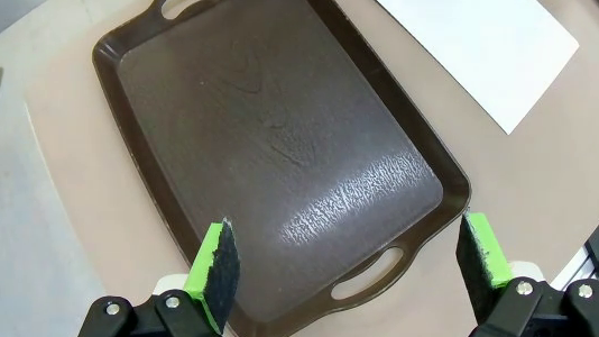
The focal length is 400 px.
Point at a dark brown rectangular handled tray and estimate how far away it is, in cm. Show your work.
Position in the image: (263, 118)
Edges: (163, 213), (382, 66)
Apparent span = sqrt((382 - 163)**2 + (213 - 66)**2) = 264 px
Actual span ~ 28.7 cm
Depth = focal length * actual span / apparent span = 400 * 28.7 / 264 = 43.5 cm
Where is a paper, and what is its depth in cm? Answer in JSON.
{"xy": [477, 20], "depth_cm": 52.8}
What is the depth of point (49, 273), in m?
1.119
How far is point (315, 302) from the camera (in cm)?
37.9
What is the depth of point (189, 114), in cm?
42.9
